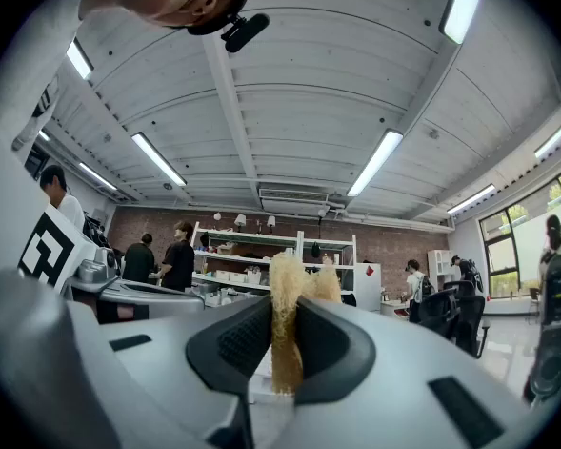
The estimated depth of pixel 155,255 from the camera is 9.8 feet.
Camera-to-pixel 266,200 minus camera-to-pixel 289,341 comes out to 8.6 feet.
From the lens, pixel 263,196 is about 8.6 feet away.
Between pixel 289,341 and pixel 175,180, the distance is 9.3 feet.
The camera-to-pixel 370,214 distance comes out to 10.6 feet.
